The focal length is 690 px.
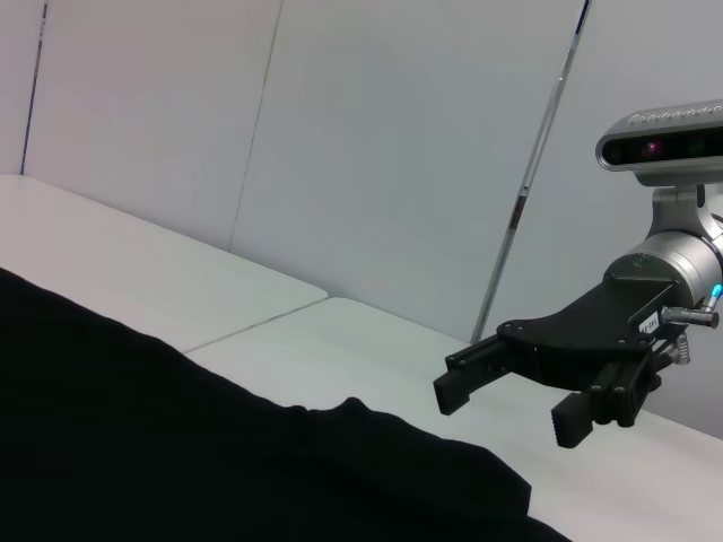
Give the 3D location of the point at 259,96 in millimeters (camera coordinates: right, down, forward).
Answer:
(-126, -238, 923)

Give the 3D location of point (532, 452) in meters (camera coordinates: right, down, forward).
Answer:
(0.158, 0.158, 0.614)

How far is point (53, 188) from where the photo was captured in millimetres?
1055

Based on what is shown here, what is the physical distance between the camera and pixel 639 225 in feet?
2.59

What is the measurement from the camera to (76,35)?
100.3 centimetres

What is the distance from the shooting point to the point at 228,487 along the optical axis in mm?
437

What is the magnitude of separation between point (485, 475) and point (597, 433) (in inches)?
8.92

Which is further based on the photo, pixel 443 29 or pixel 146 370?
pixel 443 29

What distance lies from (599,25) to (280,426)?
565mm

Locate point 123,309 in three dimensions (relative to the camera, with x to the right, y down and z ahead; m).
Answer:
(-0.225, 0.035, 0.678)

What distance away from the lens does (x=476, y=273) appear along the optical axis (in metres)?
0.86

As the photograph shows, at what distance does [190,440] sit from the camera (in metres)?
0.48

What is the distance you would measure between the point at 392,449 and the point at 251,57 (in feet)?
1.95

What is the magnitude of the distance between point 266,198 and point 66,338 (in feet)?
1.35

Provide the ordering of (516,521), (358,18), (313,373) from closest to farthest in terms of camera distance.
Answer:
(516,521)
(313,373)
(358,18)

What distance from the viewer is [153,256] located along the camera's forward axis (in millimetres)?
864

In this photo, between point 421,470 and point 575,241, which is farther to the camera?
point 575,241

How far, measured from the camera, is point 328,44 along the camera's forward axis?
87.8 centimetres

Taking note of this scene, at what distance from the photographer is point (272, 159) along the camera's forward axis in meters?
0.93

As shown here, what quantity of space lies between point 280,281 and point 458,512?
496 millimetres

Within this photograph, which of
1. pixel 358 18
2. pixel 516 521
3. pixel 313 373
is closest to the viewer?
pixel 516 521

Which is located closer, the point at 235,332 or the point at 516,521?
the point at 516,521

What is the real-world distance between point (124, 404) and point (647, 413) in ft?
1.90
